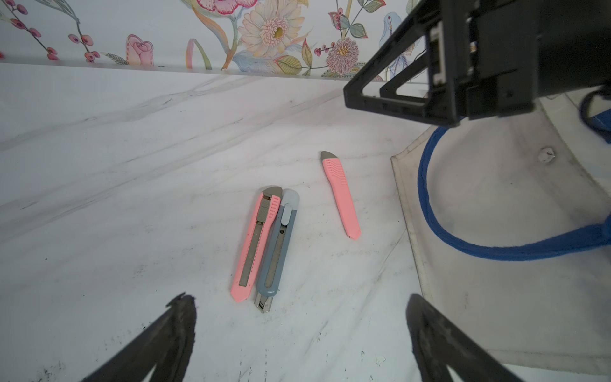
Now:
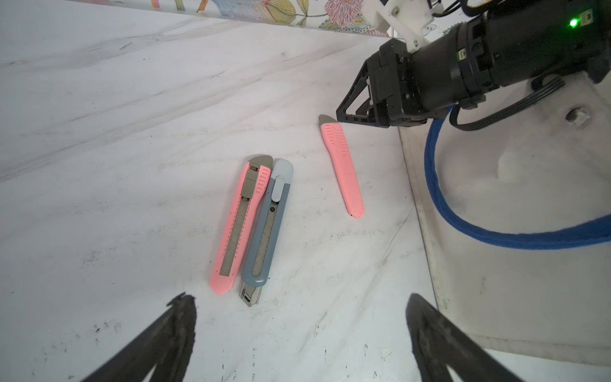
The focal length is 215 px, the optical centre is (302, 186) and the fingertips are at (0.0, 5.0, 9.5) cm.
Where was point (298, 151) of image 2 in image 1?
[304, 182]
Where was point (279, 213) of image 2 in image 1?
[287, 235]
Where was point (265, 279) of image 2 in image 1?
[275, 290]
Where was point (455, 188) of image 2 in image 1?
[445, 209]
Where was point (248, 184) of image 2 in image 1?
[262, 211]
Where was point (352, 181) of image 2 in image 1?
[350, 207]
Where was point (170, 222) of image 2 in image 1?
[199, 242]
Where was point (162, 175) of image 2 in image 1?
[194, 204]
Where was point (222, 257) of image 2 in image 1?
[241, 271]
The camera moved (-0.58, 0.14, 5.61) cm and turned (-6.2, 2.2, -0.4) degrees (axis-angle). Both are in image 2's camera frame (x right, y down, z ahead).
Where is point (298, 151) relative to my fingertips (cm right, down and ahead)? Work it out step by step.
In image 1: (304, 182)
Lens distortion: small
Without the rotation = (304, 182) rotated by (6.2, -2.2, 0.4) degrees = (296, 159)
Disparity in y = 159 − 151 = 8 px, too small to triangulate
Depth ≈ 31.3 cm
Right of the camera ≈ -0.5 cm
Down from the camera ≈ -4.8 cm
From the fingertips = (right, down, depth) − fingertips = (-0.5, -4.8, 31.3) − (0.0, 5.0, 9.5) = (-0.5, -9.8, 21.8) cm
Is that point where the fingertips would close? no
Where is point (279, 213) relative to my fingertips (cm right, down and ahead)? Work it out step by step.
In image 1: (287, 235)
Lens distortion: small
Without the rotation = (287, 235) rotated by (6.2, -2.2, 0.4) degrees = (279, 211)
Disparity in y = 211 − 213 = -2 px, too small to triangulate
Depth ≈ 25.6 cm
Right of the camera = (x − centre x) × depth ÷ focal length = (279 − 302) × 25.6 ÷ 215 = -2.7 cm
Down from the camera = (y − centre y) × depth ÷ focal length = (213 − 186) × 25.6 ÷ 215 = 3.2 cm
From the fingertips = (right, down, depth) − fingertips = (-2.7, 3.2, 25.6) − (0.0, 5.0, 9.5) = (-2.7, -1.8, 16.1) cm
Is that point where the fingertips would close? no
